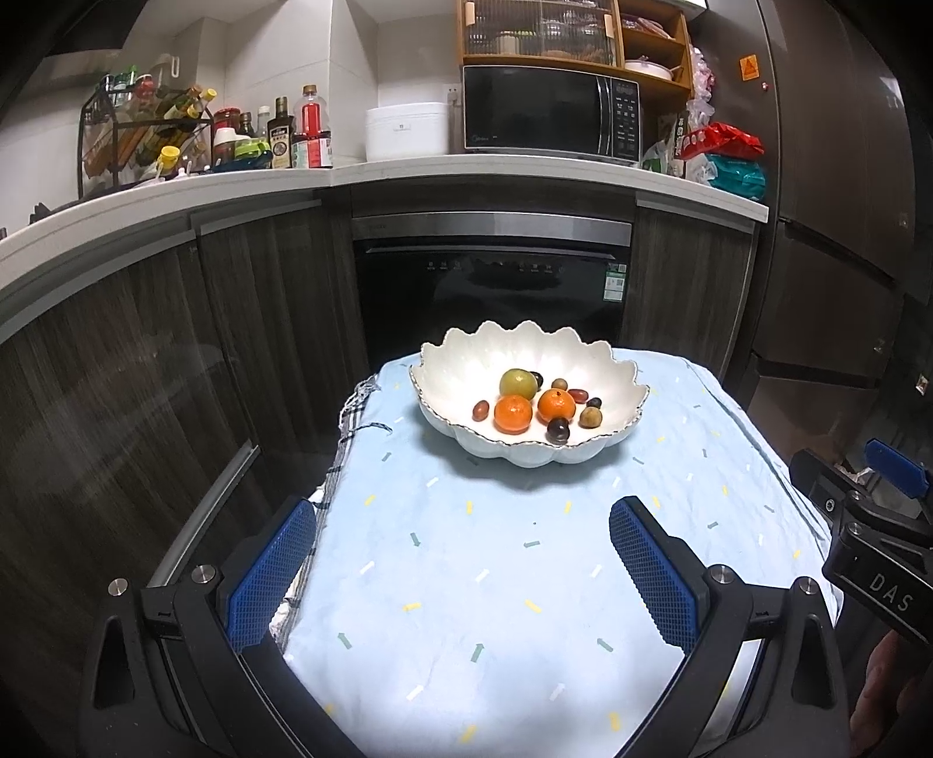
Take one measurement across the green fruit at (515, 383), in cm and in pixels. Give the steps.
Physical span ≈ 4.7 cm
Edges: (500, 381), (538, 386)
Apparent span = √((538 − 500)² + (386 − 381)²) = 38 px
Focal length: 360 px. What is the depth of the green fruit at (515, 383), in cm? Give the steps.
Depth = focal length × physical span / apparent span = 360 × 4.7 / 38 = 44.5 cm
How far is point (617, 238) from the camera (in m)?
0.621
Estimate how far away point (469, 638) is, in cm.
21.7
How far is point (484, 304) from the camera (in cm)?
74.2
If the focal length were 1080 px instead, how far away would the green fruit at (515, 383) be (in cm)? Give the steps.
Depth = focal length × physical span / apparent span = 1080 × 4.7 / 38 = 133.6 cm
